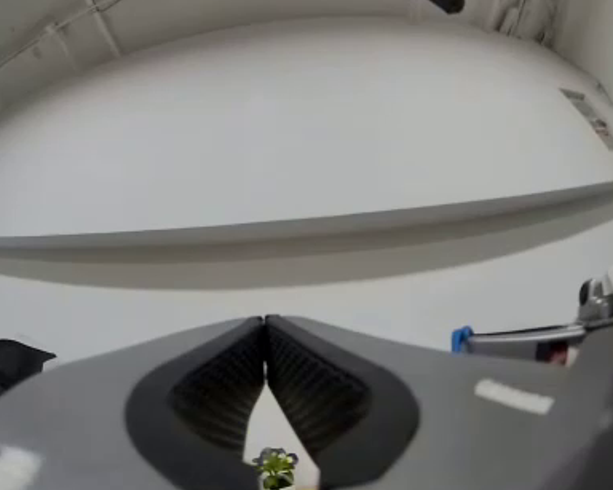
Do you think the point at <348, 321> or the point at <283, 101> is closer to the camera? the point at <348, 321>
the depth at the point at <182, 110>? 0.815 metres
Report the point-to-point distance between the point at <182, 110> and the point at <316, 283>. 0.868 metres
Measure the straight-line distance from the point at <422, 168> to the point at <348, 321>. 0.513 metres
